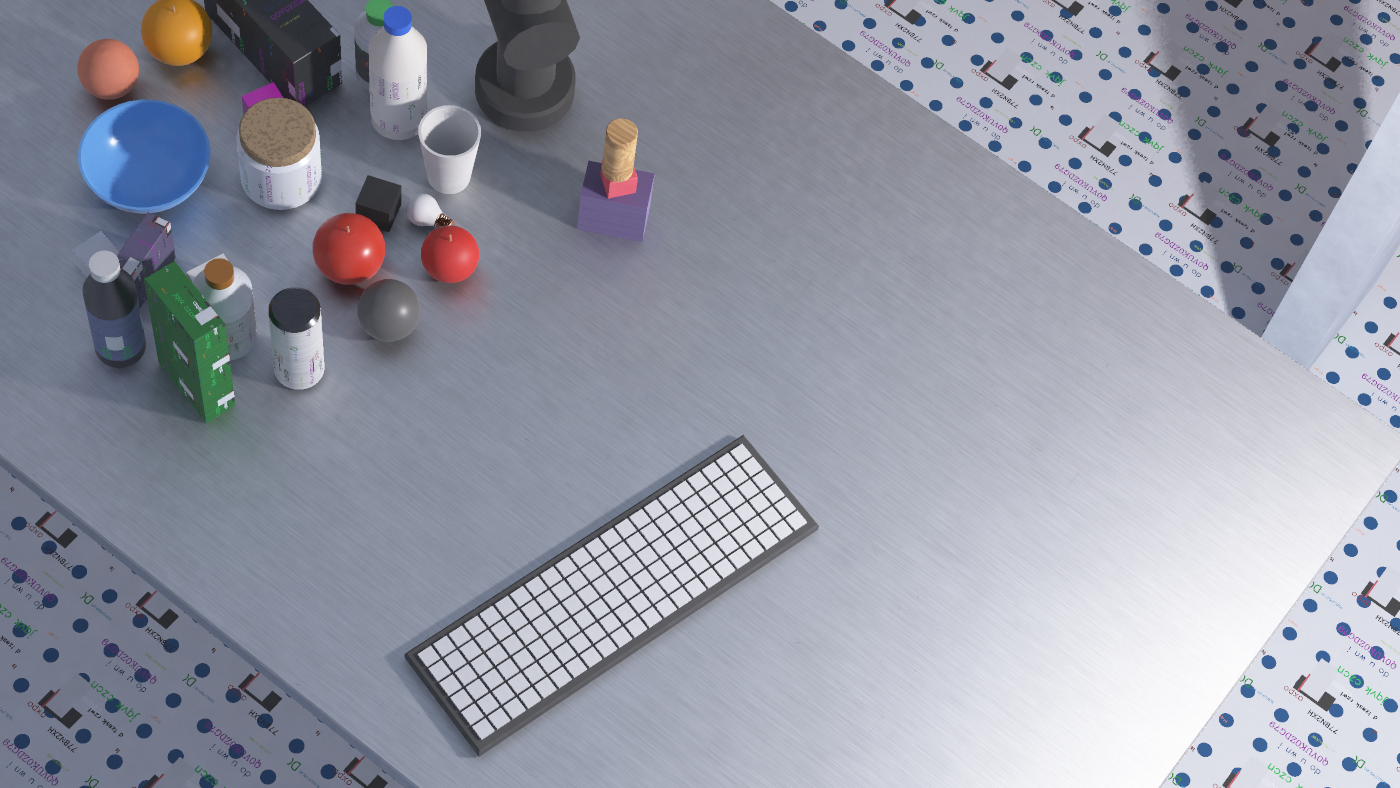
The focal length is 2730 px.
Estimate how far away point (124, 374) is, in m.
2.88
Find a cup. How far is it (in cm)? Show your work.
Location: (449, 147)
Edge pixels: (449, 105), (449, 193)
Apparent size = 193 - 105 = 88 px
Actual size: about 9.7 cm
Distance from the camera = focal length * actual size / apparent size = 2730 * 9.7 / 88 = 300.9 cm
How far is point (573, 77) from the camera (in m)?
3.06
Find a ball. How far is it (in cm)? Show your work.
Location: (108, 69)
Edge pixels: (86, 47), (129, 90)
Apparent size = sqrt((129 - 86)^2 + (90 - 47)^2) = 61 px
Actual size: about 6.5 cm
Distance from the camera = focal length * actual size / apparent size = 2730 * 6.5 / 61 = 290.9 cm
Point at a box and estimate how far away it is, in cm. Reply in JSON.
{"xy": [147, 251], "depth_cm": 286.6}
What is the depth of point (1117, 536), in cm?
289.7
